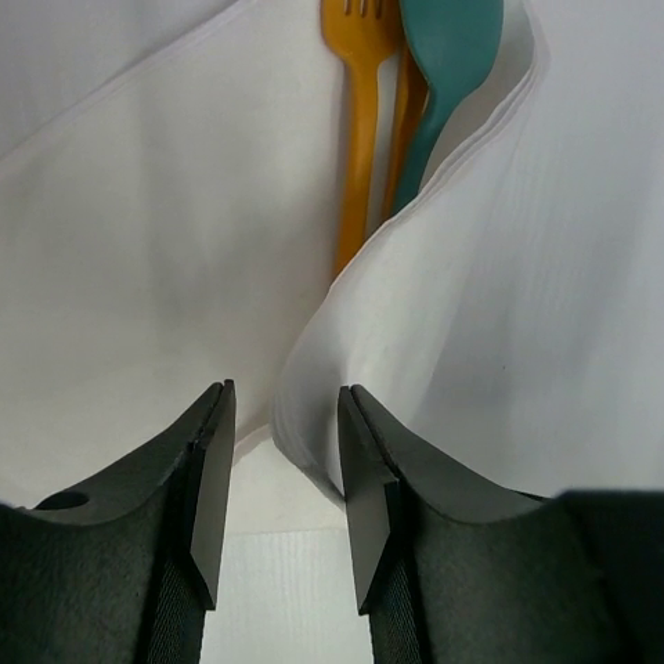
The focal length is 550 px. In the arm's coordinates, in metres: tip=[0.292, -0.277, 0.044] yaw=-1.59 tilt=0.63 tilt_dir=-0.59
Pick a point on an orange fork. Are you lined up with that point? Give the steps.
Orange fork: at (361, 28)
Where the gripper would land, going straight down: (280, 395)
Offset right in the image ≈ 0.030 m
Offset up in the image ≈ 0.097 m
Image right, in the arm's axes = (cos(yaw), sin(yaw)) = (cos(-1.59), sin(-1.59)) = (-0.019, -1.000)
Image up, in the arm's axes = (-sin(yaw), cos(yaw)) = (1.000, -0.019)
Move = offset right × image right + offset up × image up = 0.030 × (-0.019, -1.000) + 0.097 × (1.000, -0.019) = (0.096, -0.032) m
New position = tip + move = (0.292, -0.277) + (0.096, -0.032) = (0.388, -0.309) m
Length of the move = √(0.096² + (-0.032)²) = 0.101 m
Lined up (within 0.02 m)? 0.101 ≥ 0.02, so no
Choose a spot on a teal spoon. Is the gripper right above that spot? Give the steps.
Teal spoon: at (454, 35)
Where the gripper would land, going straight down: (280, 395)
Offset right in the image ≈ 0.054 m
Offset up in the image ≈ 0.095 m
Image right, in the arm's axes = (cos(yaw), sin(yaw)) = (cos(-1.59), sin(-1.59)) = (-0.019, -1.000)
Image up, in the arm's axes = (-sin(yaw), cos(yaw)) = (1.000, -0.019)
Move = offset right × image right + offset up × image up = 0.054 × (-0.019, -1.000) + 0.095 × (1.000, -0.019) = (0.094, -0.056) m
New position = tip + move = (0.292, -0.277) + (0.094, -0.056) = (0.386, -0.333) m
Length of the move = √(0.094² + (-0.056)²) = 0.109 m
Lined up (within 0.02 m)? 0.109 ≥ 0.02, so no
